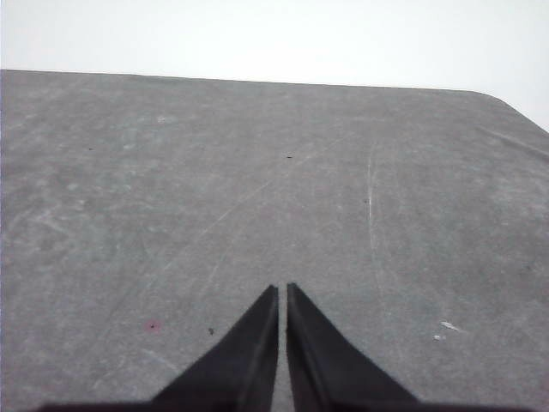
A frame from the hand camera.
What's the camera's distance to the surface at (x=74, y=58) (cm)?
Answer:
67.1
What's the camera's distance to the tabletop at (x=258, y=171) (cm)?
Answer:
42.2
What's the camera's distance to the surface at (x=485, y=76) (cm)?
Answer:
68.8
What's the camera's distance to the surface at (x=390, y=68) (cm)?
Answer:
68.1
What's the camera's distance to the surface at (x=309, y=232) (cm)?
Answer:
33.8
What's the camera's distance to the surface at (x=471, y=101) (cm)?
Answer:
66.3
Ranking the surface at (x=466, y=396) and the surface at (x=466, y=302) by distance from the camera, which comes out farther?
Answer:
surface at (x=466, y=302)
